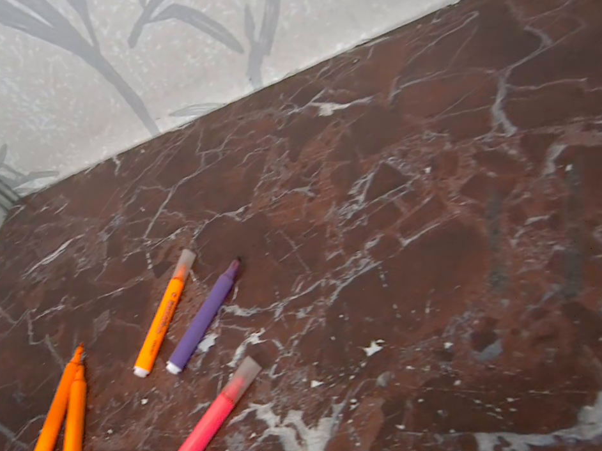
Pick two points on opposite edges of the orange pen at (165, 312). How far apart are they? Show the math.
Physical size ≈ 13.3 cm
Edge pixels: (139, 376), (190, 251)
Apparent size = √((190 − 139)² + (376 − 251)²) = 135 px
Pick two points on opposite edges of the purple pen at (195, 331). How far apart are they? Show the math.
Physical size ≈ 11.9 cm
Edge pixels: (171, 372), (239, 260)
Apparent size = √((239 − 171)² + (372 − 260)²) = 131 px
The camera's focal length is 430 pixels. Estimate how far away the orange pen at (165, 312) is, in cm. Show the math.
Distance from the camera = focal length × physical size / apparent size = 430 × 13.3 / 135 = 42.4 cm
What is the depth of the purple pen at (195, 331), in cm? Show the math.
Distance from the camera = focal length × physical size / apparent size = 430 × 11.9 / 131 = 39.1 cm
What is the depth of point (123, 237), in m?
0.591
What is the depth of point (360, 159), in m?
0.443
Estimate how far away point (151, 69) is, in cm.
67.4
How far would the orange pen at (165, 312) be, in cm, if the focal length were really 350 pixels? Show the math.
Distance from the camera = focal length × physical size / apparent size = 350 × 13.3 / 135 = 34.5 cm
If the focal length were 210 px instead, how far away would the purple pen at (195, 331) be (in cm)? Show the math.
Distance from the camera = focal length × physical size / apparent size = 210 × 11.9 / 131 = 19.1 cm
